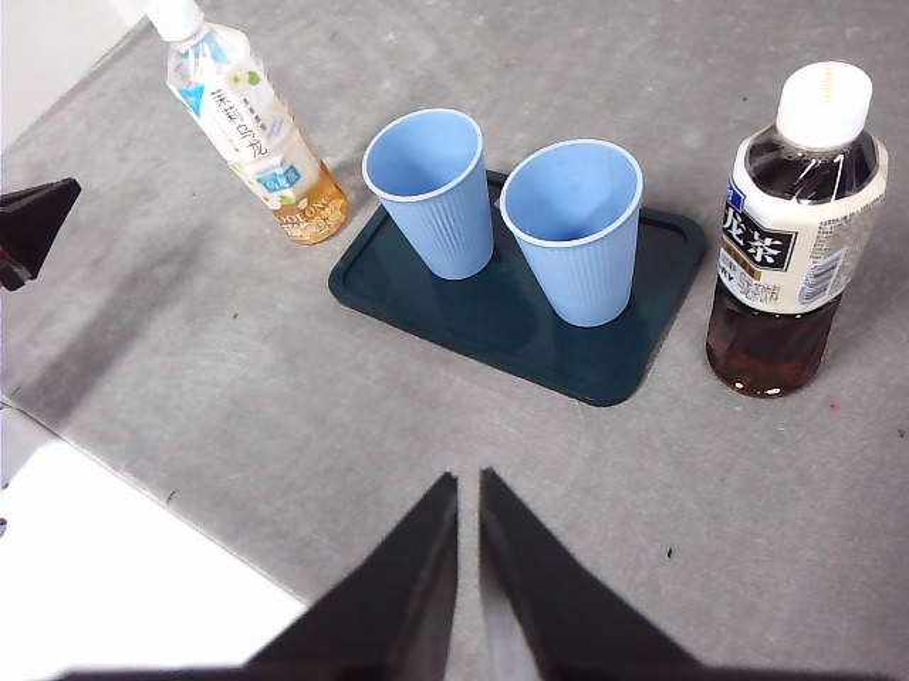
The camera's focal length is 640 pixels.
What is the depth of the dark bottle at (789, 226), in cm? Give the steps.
Real size ≈ 6.5 cm
Endpoints: (725, 203), (862, 253)
Apparent size = √((862 - 725)² + (253 - 203)²) = 146 px
Distance = focal length × real size / apparent size = 640 × 6.5 / 146 = 28.5 cm
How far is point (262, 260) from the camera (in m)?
0.566
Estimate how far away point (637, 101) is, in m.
0.548
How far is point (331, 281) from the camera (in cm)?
52.4
